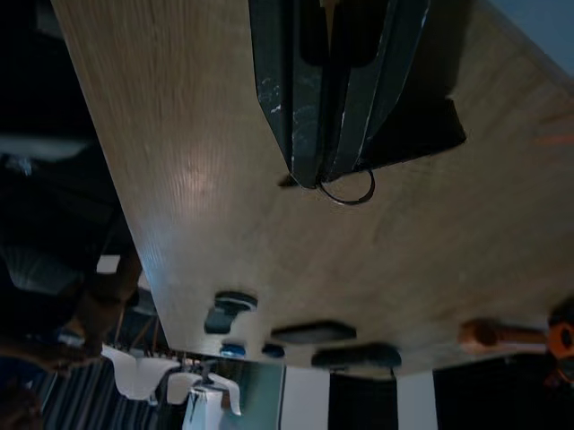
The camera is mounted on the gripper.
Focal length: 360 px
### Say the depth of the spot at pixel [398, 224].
The depth is 12.5in.

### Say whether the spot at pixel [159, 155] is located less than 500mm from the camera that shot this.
yes

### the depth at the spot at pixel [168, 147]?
Around 10.0in.

